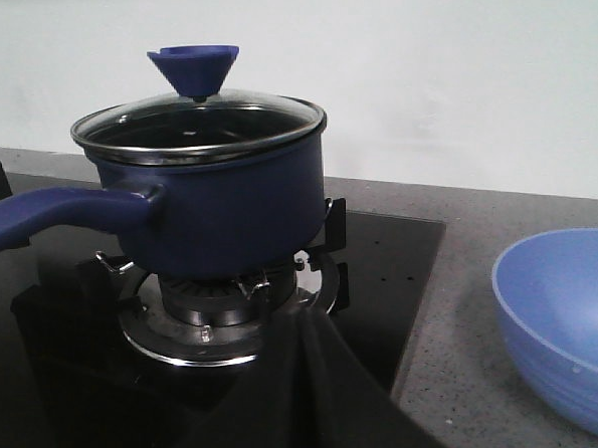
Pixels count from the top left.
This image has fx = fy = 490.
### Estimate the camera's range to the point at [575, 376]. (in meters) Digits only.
0.228

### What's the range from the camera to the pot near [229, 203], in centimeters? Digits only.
29.7

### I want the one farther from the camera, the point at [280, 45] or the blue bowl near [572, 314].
point at [280, 45]

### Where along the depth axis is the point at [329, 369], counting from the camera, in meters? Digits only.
0.086

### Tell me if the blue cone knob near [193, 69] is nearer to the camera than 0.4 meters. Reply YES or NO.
YES

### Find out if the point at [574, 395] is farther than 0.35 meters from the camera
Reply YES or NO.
NO

